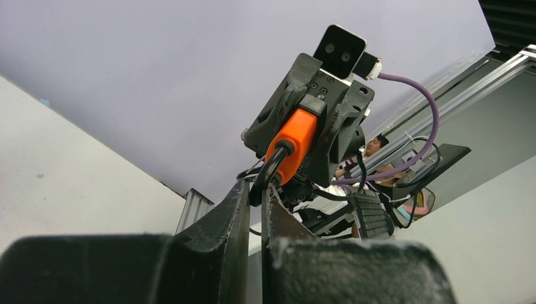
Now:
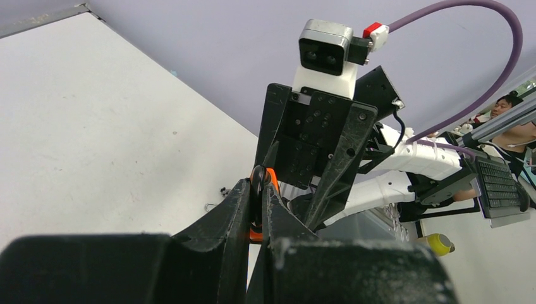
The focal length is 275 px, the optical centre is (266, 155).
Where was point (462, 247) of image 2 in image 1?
hidden
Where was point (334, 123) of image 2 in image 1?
moved
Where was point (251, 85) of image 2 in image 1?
[144, 121]
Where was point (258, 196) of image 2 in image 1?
on the gripper
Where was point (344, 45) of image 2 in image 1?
moved
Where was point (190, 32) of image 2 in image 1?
[69, 58]
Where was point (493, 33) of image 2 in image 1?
hidden
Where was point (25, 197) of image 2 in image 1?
out of view
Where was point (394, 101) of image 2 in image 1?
moved
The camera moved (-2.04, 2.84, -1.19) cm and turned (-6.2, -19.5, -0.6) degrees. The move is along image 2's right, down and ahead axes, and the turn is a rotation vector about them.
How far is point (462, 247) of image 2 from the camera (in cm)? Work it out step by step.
In image 1: hidden, so can't triangulate
Depth by eye ≈ 232.1 cm
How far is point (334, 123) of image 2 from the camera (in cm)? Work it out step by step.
In image 1: it moved, so can't triangulate
Depth by eye ≈ 25.2 cm
